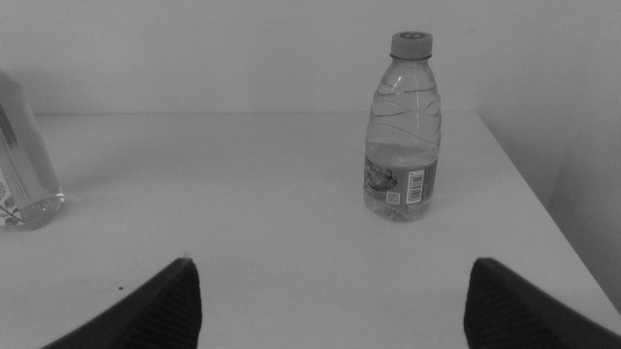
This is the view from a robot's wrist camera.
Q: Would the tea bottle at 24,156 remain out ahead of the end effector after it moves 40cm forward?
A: No
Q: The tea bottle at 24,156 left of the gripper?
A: Yes
